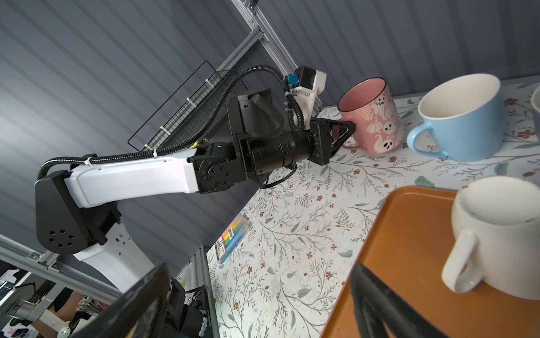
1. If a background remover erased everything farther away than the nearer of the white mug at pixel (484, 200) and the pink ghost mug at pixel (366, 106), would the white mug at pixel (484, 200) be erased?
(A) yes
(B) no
B
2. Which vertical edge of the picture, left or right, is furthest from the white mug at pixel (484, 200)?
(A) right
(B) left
B
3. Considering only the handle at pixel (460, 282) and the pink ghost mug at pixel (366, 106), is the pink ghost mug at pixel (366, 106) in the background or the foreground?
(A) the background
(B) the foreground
A
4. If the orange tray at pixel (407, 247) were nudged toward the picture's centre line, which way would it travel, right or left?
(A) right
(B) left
B
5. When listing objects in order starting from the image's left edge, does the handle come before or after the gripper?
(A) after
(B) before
A
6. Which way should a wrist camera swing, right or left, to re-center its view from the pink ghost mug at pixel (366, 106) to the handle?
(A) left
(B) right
B
